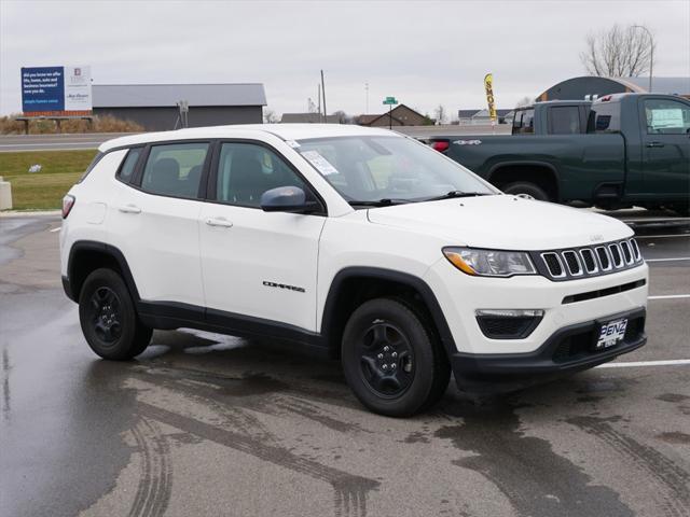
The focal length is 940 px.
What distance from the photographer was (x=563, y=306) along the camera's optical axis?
514 cm

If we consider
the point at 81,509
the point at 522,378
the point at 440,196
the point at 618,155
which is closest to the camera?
the point at 81,509

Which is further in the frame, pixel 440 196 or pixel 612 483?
pixel 440 196

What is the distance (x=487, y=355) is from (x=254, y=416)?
1525mm

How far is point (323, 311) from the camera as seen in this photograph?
5.76 m

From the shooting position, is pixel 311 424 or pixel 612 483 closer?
pixel 612 483

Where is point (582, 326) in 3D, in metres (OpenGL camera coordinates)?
(1.33, -0.38, -5.25)

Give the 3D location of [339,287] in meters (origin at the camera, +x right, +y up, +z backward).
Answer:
(-0.04, -0.17, -5.64)

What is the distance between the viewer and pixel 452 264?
5.16 metres

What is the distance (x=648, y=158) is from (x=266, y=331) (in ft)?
30.0

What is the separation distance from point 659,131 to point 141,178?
9112mm

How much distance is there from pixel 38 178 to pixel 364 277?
96.2 ft

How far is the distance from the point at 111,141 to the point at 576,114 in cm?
896

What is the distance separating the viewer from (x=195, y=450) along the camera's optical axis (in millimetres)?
5152

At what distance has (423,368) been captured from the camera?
531 centimetres

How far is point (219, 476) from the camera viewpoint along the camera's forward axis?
474 centimetres

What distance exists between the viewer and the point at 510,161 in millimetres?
13461

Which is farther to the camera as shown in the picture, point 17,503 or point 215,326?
point 215,326

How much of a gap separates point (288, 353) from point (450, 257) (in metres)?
2.57

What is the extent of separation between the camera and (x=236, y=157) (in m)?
6.50

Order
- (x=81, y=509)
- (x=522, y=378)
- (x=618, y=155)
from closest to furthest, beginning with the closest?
(x=81, y=509)
(x=522, y=378)
(x=618, y=155)

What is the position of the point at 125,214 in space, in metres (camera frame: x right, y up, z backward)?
(-1.64, 0.33, -7.03)

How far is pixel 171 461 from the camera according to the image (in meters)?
4.99
